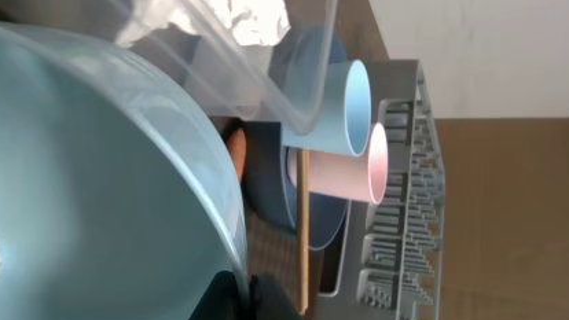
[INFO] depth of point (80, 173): 13.8 cm.
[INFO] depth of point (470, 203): 108.9 cm.
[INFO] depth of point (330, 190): 42.5 cm.
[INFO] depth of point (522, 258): 101.8 cm.
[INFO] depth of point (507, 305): 99.7 cm.
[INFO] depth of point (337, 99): 32.6 cm.
